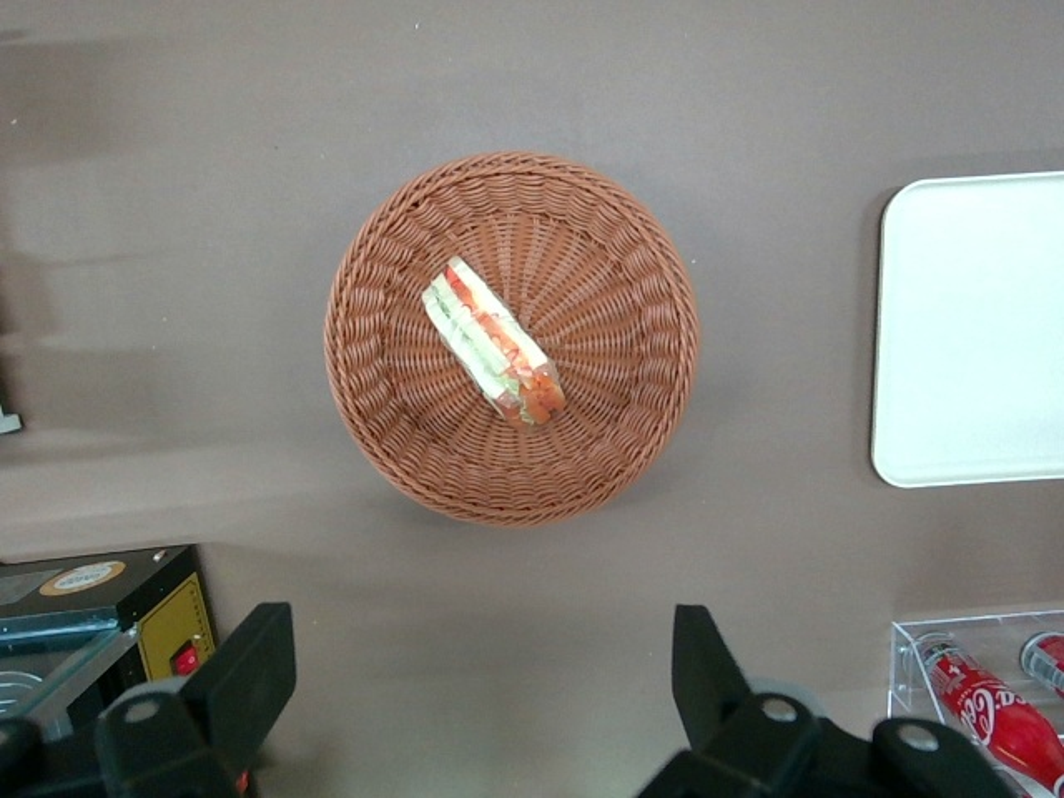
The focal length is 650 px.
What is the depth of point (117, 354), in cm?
56.0
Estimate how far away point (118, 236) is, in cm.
54.0
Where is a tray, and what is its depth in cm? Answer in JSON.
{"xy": [973, 333], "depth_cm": 55.7}
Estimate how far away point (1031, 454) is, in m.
0.58
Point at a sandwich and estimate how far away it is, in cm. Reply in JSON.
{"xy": [491, 339], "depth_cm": 46.4}
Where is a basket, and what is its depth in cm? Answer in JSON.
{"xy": [399, 416], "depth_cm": 55.6}
